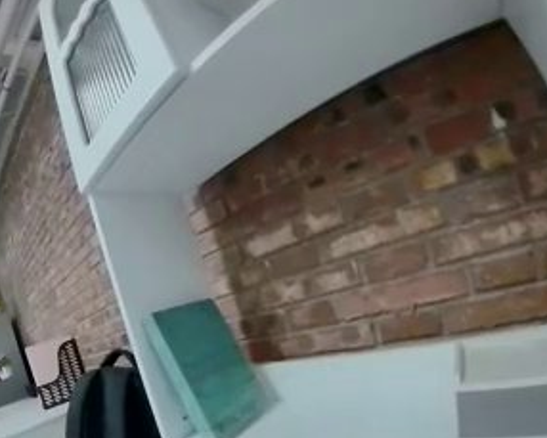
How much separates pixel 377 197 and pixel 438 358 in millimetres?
286

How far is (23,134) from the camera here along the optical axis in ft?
4.562

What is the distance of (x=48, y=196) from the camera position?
120.8 centimetres

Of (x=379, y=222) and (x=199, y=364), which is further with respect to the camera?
(x=379, y=222)

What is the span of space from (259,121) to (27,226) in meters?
1.654

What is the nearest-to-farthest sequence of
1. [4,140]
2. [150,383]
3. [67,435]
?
[150,383], [67,435], [4,140]

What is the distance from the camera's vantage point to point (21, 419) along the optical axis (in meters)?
0.748

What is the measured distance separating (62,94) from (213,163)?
34.5 centimetres

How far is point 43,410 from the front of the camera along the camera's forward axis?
0.872 m

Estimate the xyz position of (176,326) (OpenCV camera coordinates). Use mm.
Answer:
(-162, 180, 458)

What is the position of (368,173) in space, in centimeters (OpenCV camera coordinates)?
(17.1, -8.6, 57.1)

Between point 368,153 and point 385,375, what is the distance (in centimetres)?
38.6

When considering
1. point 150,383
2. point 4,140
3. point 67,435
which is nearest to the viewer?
point 150,383

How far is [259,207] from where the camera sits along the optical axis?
0.670m

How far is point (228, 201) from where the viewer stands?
70.8 centimetres

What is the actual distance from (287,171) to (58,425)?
1.267 meters

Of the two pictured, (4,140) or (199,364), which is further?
(4,140)

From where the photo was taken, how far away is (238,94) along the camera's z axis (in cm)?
44.0

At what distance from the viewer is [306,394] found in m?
0.503

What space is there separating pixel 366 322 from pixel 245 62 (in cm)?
46.8

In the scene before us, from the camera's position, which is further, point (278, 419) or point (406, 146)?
point (406, 146)

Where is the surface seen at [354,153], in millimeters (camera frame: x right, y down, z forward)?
(151, -122, 584)

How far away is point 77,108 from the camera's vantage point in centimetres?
48.9
